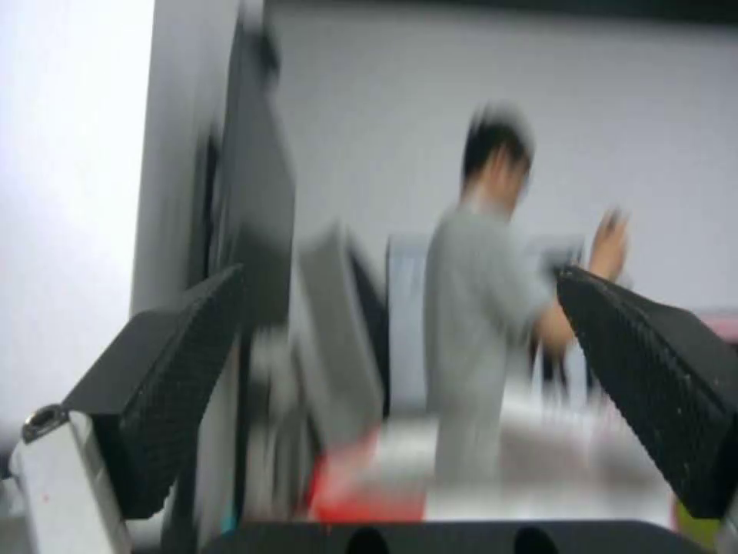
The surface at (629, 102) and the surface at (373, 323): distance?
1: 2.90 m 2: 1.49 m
1
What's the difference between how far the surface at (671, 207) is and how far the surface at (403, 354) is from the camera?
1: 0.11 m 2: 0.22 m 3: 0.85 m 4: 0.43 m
4
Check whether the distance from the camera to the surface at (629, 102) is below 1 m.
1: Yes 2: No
2
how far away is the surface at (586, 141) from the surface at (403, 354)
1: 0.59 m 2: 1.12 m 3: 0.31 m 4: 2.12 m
4
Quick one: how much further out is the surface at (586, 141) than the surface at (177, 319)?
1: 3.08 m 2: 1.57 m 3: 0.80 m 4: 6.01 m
1
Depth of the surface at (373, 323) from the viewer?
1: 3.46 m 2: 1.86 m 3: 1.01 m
2
